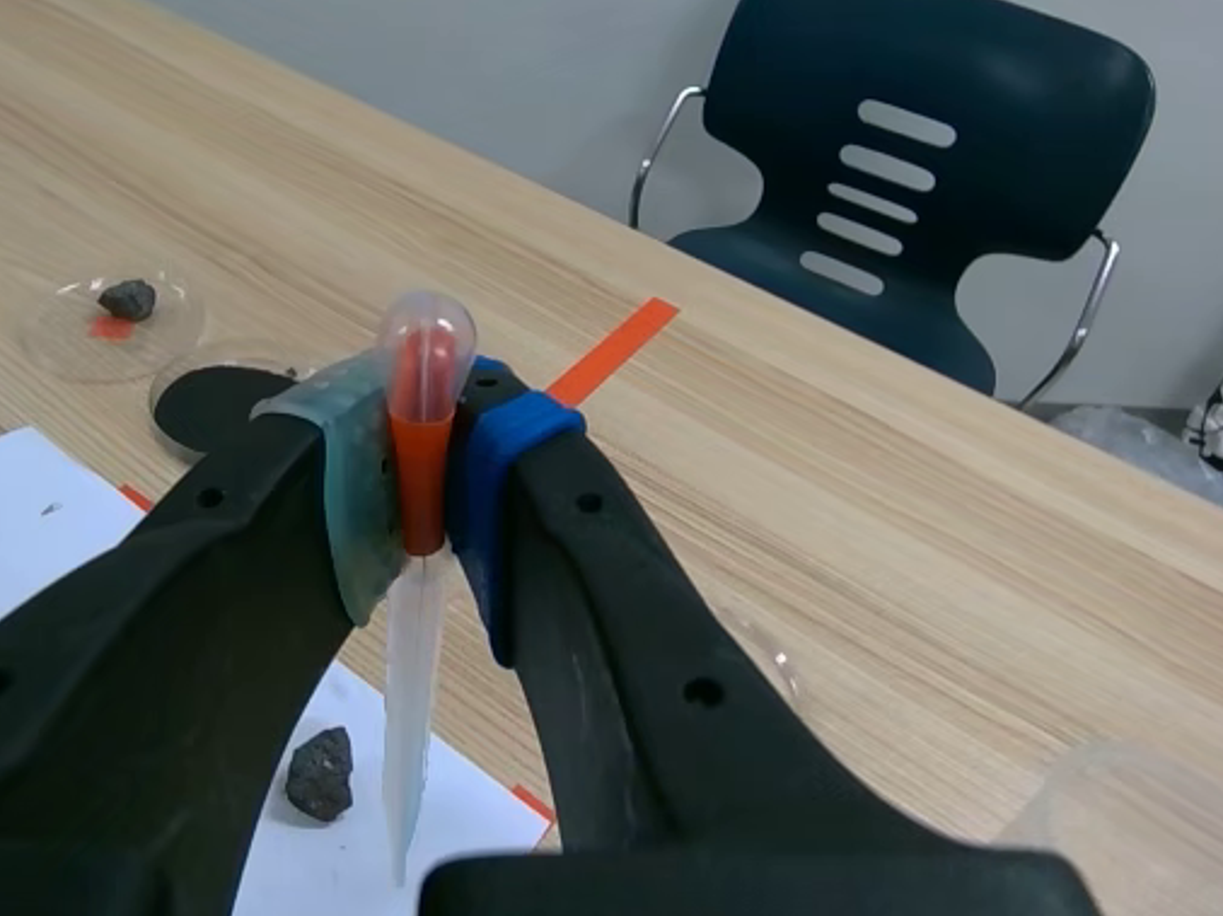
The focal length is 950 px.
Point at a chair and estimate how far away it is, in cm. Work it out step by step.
Location: (907, 158)
Opposite edges: (716, 59), (1089, 236)
Size in pixels = sqrt((1089 - 716)**2 + (236 - 59)**2) = 413 px
Physical size ~ 45.2 cm
Depth = focal length * physical size / size in pixels = 950 * 45.2 / 413 = 104.0 cm
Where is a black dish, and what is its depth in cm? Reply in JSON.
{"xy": [206, 404], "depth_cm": 46.7}
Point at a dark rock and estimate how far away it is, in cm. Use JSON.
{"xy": [320, 772], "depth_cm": 32.2}
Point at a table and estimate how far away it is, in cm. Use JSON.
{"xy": [890, 496], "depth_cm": 49.4}
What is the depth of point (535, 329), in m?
0.56
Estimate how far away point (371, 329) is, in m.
0.54
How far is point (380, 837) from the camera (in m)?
0.33
